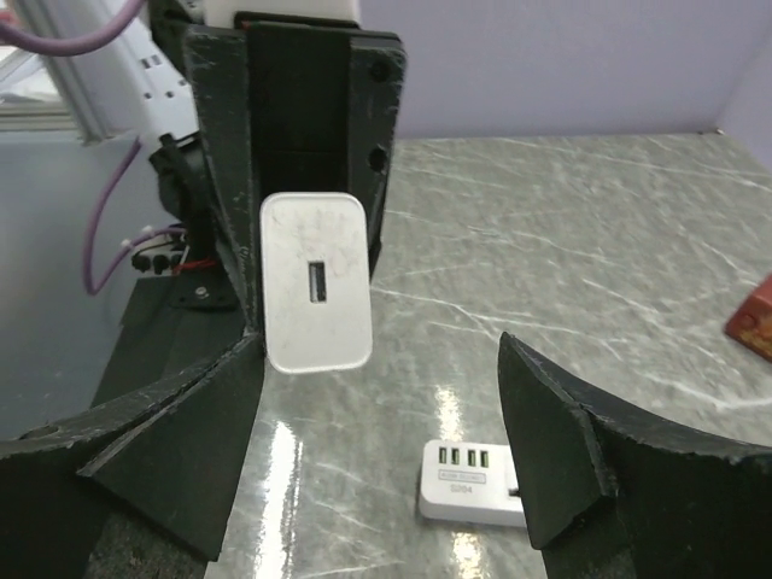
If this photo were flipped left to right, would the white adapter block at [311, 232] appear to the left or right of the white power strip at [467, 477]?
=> Right.
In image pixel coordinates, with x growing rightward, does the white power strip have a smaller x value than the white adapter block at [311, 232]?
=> No.
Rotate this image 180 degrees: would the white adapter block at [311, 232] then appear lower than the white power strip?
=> Yes.
